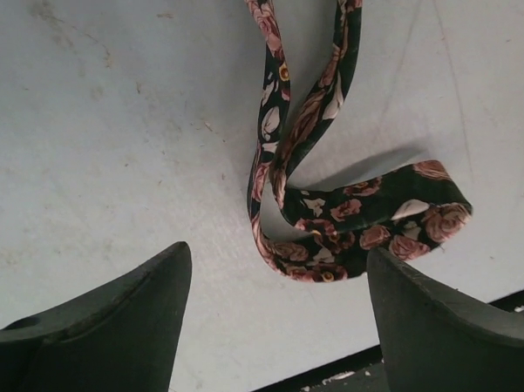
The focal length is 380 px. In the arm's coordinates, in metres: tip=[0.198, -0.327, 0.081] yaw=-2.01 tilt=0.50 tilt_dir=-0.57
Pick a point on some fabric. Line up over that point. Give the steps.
Fabric: at (400, 211)
Going straight down, the gripper lands at: (267, 192)
Gap right in the picture ~ 0.064 m
Gap up in the picture ~ 0.002 m
Picture right, in the arm's axes = (cos(yaw), sin(yaw)) = (cos(-2.01), sin(-2.01)) = (-0.425, -0.905)
Picture up, in the arm's axes = (-sin(yaw), cos(yaw)) = (0.905, -0.425)
Move = gap right * picture right + gap up * picture up = 0.064 * (-0.425, -0.905) + 0.002 * (0.905, -0.425) = (-0.025, -0.059) m
Target = tip + move = (0.198, -0.327) + (-0.025, -0.059) = (0.173, -0.386) m
Distance to move = sqrt((-0.025)**2 + (-0.059)**2) = 0.064 m
Already lined up (within 0.02 m)? 0.064 >= 0.02, so no
